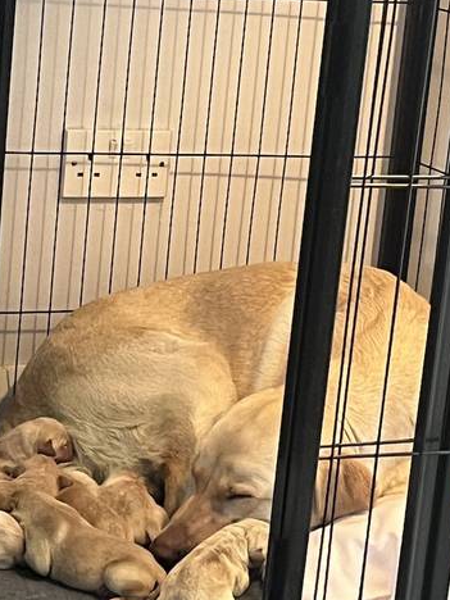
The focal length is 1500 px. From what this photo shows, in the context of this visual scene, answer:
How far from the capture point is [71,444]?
3.05 m

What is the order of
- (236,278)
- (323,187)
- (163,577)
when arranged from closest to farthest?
(323,187) → (163,577) → (236,278)

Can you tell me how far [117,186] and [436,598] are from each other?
1670mm

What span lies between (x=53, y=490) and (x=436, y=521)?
1.06 metres

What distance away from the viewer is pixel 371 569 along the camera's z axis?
2618 mm

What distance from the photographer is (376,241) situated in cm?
373

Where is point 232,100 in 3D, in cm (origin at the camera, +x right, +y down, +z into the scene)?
(2, -47, 350)

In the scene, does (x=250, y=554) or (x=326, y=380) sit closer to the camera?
(x=326, y=380)

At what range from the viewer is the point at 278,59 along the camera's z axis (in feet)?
11.5

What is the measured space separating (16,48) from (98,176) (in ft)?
1.13

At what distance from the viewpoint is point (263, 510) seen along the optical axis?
110 inches

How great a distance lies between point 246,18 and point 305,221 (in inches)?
68.5

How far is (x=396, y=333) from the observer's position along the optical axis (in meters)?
3.01

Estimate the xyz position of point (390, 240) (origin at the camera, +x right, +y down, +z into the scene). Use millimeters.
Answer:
(405, -146, 3686)

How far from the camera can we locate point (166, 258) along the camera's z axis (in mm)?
3549

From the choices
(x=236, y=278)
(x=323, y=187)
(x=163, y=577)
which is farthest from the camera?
(x=236, y=278)

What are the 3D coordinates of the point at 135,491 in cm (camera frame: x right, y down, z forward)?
(-17, 37, 290)

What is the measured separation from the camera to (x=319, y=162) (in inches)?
69.6

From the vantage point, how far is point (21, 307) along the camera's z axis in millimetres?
3452

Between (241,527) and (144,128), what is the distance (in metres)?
1.13

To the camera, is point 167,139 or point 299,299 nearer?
point 299,299

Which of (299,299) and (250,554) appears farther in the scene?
(250,554)

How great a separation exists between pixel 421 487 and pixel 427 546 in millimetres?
86
